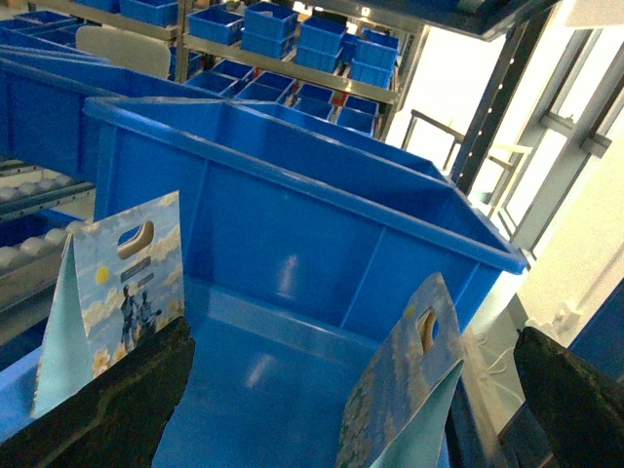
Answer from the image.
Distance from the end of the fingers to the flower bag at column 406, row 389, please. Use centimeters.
about 16.4cm
